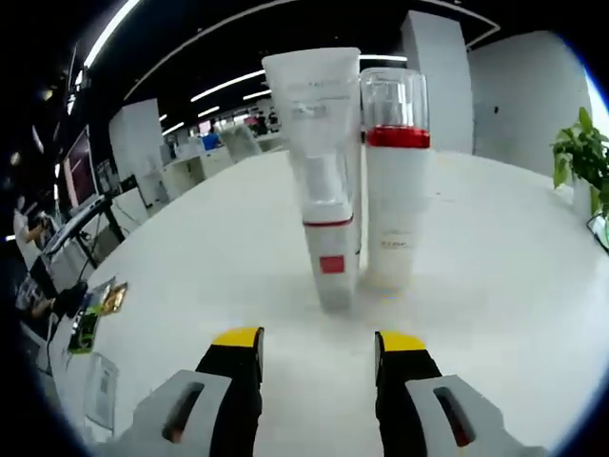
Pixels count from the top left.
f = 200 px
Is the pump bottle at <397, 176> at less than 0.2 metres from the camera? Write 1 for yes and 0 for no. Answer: 1
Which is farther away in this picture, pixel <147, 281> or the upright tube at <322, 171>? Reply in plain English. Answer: Pixel <147, 281> sits farther back.
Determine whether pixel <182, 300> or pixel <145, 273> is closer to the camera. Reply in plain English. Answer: The closer one is pixel <182, 300>.
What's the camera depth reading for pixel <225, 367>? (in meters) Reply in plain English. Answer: Close to 0.061 metres.
